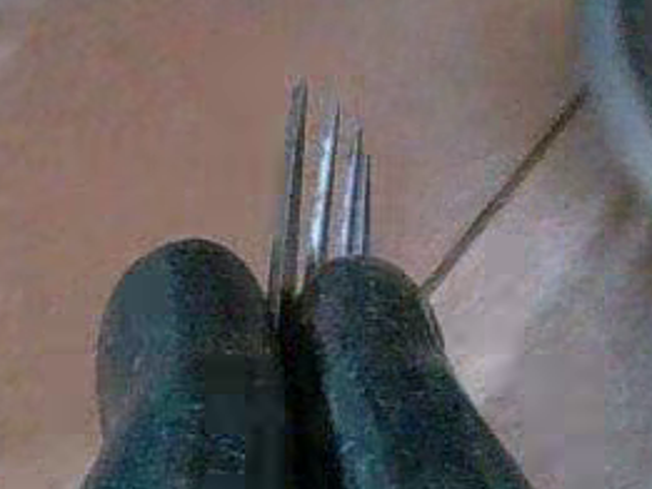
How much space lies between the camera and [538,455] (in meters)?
0.123

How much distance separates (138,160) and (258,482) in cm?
10.0

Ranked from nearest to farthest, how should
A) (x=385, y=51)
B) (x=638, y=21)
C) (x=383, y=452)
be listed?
(x=383, y=452)
(x=638, y=21)
(x=385, y=51)

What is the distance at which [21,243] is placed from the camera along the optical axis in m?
0.143

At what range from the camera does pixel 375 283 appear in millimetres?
90

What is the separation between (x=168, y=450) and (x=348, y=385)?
0.016 m

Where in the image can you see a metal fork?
[321,175]

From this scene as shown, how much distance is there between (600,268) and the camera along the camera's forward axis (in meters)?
0.142

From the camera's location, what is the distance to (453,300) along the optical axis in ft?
0.454

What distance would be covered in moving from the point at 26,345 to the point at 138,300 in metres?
0.045

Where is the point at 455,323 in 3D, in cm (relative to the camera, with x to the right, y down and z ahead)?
(1.7, 1.0, 13.6)

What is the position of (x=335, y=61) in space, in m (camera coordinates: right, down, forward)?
(0.001, -0.031, 0.174)

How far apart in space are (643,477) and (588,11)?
0.204 feet

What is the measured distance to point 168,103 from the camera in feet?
0.544

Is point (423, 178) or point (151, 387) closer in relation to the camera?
point (151, 387)

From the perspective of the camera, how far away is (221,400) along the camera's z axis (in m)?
0.069

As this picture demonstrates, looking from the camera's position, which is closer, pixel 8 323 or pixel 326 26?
pixel 8 323

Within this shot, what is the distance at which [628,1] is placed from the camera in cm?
14.9
